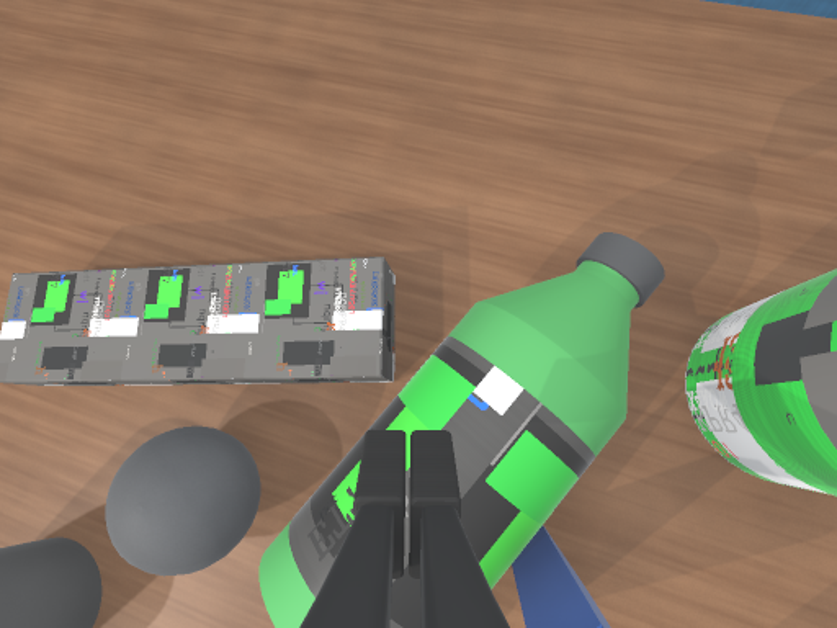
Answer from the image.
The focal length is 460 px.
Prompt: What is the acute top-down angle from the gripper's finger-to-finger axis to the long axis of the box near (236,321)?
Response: 1 degree

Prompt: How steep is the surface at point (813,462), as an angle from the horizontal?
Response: 90 degrees

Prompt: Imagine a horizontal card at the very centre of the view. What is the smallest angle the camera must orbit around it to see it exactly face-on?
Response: 15 degrees

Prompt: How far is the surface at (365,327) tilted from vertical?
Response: 90 degrees

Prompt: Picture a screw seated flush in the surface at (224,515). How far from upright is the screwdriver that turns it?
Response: 62 degrees

